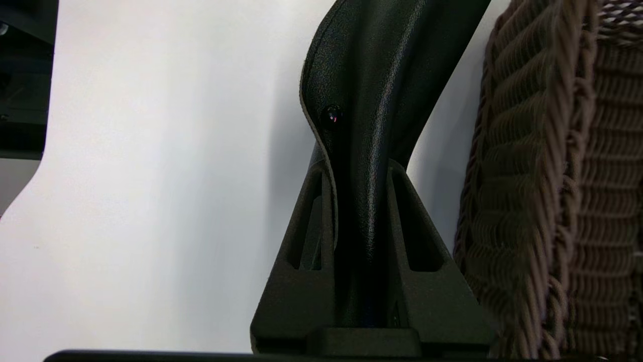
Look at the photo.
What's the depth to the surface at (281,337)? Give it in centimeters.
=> 6.7
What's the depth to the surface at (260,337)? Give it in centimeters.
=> 6.7
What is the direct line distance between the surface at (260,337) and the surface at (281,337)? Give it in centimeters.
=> 0.4
